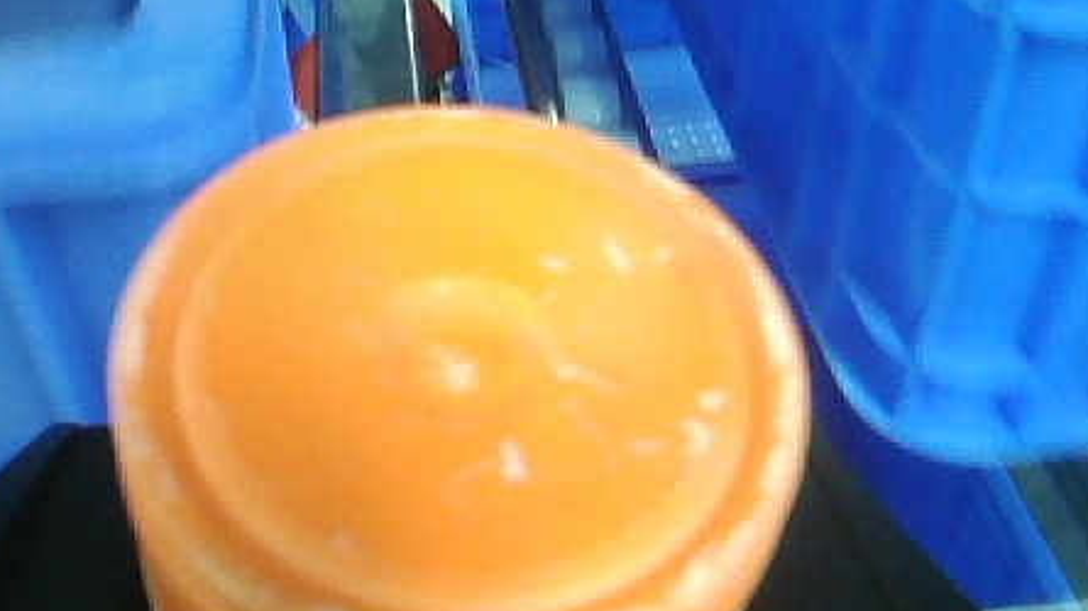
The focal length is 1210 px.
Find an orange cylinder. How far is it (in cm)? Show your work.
Pixel: (460, 377)
Edges: (116, 449), (808, 449)
Apparent span = 808 - 116 = 692 px
Real span ≈ 4.4 cm
Depth = focal length · real span / apparent span = 1210 · 4.4 / 692 = 7.7 cm
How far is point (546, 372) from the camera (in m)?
0.078
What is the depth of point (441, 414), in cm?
7.5
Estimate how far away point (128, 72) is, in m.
0.180
